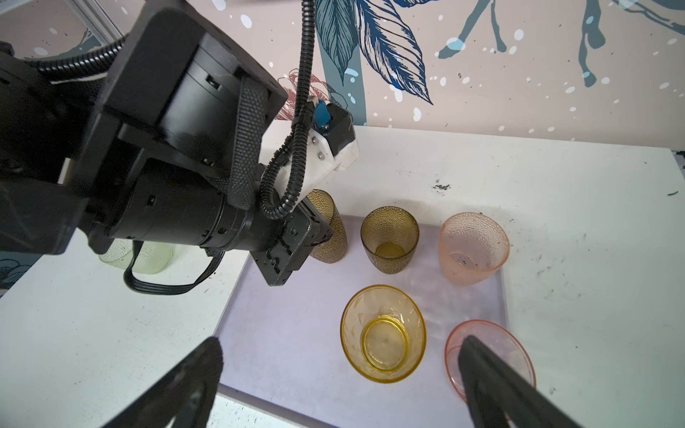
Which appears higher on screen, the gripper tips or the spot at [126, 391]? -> The gripper tips
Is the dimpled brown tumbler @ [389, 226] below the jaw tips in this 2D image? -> No
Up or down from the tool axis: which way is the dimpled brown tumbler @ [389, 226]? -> Down
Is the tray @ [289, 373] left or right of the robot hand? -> Left
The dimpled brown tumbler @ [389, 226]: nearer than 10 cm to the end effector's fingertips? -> No
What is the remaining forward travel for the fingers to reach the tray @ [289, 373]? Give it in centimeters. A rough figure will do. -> About 13 cm
